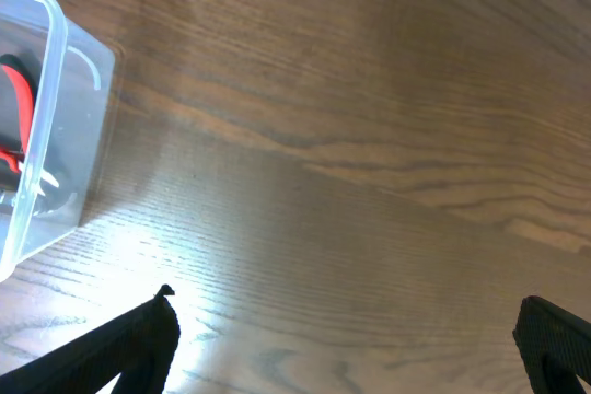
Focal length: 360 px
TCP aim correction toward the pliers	Left 25.1cm, then up 2.9cm
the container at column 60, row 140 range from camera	29.8cm
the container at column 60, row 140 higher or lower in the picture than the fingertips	Higher
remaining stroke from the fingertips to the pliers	21.2cm
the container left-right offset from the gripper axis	Left 24.1cm
